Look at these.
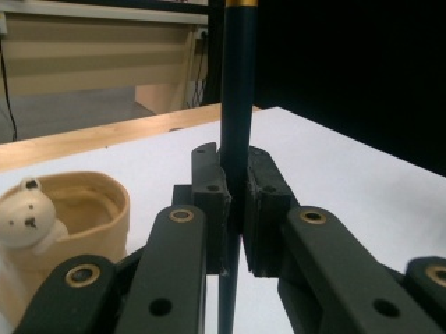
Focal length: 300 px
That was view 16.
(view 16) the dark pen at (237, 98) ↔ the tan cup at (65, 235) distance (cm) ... 13
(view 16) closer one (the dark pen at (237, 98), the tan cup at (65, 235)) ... dark pen
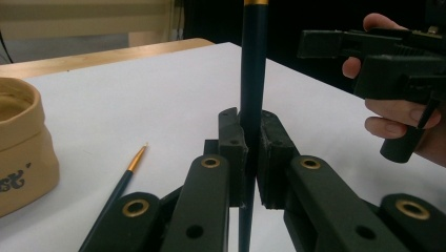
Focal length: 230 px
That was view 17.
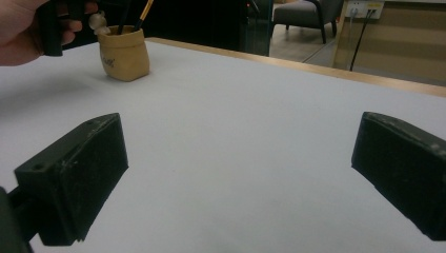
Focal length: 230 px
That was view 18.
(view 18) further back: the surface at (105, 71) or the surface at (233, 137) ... surface at (105, 71)
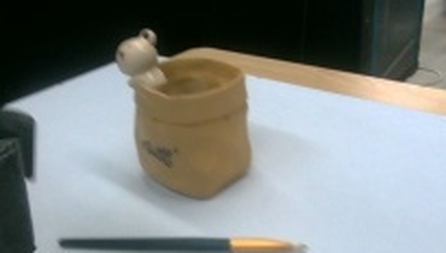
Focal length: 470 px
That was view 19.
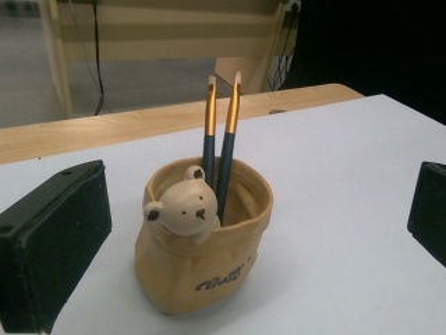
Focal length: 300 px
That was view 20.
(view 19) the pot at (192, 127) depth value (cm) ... 30
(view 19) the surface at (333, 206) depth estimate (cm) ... 30
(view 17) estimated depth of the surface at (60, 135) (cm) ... 23
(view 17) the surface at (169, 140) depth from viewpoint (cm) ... 26
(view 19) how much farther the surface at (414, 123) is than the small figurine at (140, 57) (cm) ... 8
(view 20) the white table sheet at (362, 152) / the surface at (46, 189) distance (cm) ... 40
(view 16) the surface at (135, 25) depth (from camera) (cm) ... 151
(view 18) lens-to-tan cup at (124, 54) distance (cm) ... 37
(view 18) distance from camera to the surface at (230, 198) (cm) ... 19
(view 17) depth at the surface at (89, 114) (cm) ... 27
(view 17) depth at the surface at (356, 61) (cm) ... 20
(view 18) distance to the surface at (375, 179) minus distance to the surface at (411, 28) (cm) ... -108
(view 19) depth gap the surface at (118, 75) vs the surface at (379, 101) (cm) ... 9
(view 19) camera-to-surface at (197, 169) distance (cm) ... 31
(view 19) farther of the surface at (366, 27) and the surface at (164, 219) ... surface at (366, 27)
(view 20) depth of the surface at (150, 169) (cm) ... 31
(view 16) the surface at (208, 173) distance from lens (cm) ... 9
